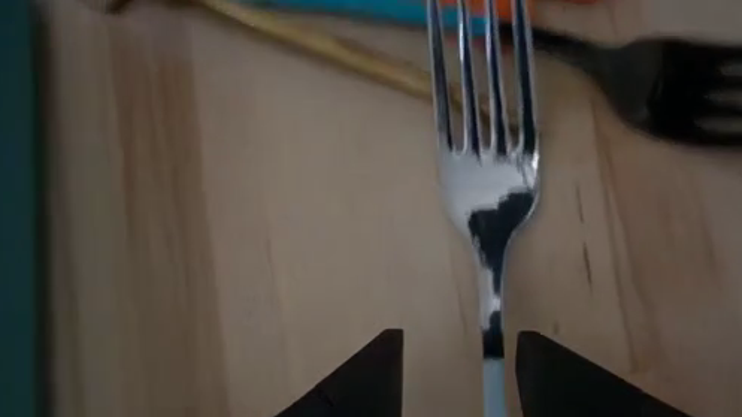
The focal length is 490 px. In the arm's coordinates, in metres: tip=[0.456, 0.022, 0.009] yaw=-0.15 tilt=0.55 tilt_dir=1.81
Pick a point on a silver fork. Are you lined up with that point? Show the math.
Silver fork: pixel (488, 171)
Where the gripper would land: (476, 357)
Gap right in the image ≈ 0.005 m
Gap up in the image ≈ 0.046 m
Image right, in the arm's axes = (cos(yaw), sin(yaw)) = (cos(-0.15), sin(-0.15)) = (0.989, -0.149)
Image up, in the arm's axes = (-sin(yaw), cos(yaw)) = (0.149, 0.989)
Move = gap right * image right + gap up * image up = 0.005 * (0.989, -0.149) + 0.046 * (0.149, 0.989) = (0.012, 0.045) m
Goal = tip + move = (0.456, 0.022) + (0.012, 0.045) = (0.468, 0.067) m
Length of the move = sqrt(0.012^2 + 0.045^2) = 0.047 m
Lined up (within 0.02 m)? 0.047 >= 0.02, so no
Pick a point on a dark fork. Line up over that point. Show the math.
Dark fork: pixel (665, 79)
Where the gripper would land: (476, 357)
Gap right in the image ≈ 0.048 m
Gap up in the image ≈ 0.065 m
Image right, in the arm's axes = (cos(yaw), sin(yaw)) = (cos(-0.15), sin(-0.15)) = (0.989, -0.149)
Image up, in the arm's axes = (-sin(yaw), cos(yaw)) = (0.149, 0.989)
Move = gap right * image right + gap up * image up = 0.048 * (0.989, -0.149) + 0.065 * (0.149, 0.989) = (0.057, 0.057) m
Goal = tip + move = (0.456, 0.022) + (0.057, 0.057) = (0.513, 0.079) m
Length of the move = sqrt(0.057^2 + 0.057^2) = 0.081 m
Lined up before moving (within 0.02 m)? 0.081 >= 0.02, so no
